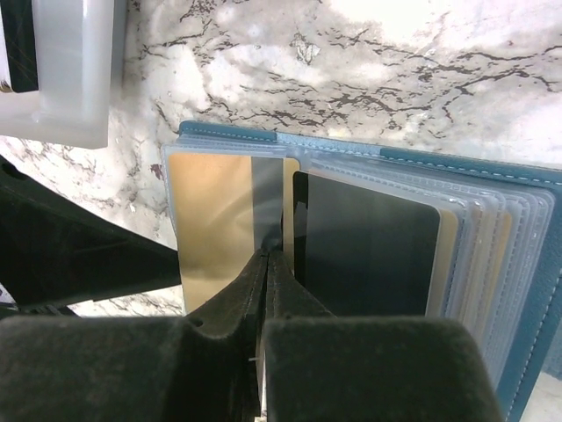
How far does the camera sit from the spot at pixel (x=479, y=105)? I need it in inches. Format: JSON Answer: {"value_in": 3.7}
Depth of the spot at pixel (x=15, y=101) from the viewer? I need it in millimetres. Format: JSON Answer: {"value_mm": 148}
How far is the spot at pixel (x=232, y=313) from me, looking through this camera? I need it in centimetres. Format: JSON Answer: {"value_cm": 8.2}
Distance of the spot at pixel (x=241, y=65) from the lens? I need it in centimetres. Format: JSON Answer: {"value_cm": 13.8}
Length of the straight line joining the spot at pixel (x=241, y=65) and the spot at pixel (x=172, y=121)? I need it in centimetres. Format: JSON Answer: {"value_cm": 5.5}
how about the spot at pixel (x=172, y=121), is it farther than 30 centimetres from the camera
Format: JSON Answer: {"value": false}
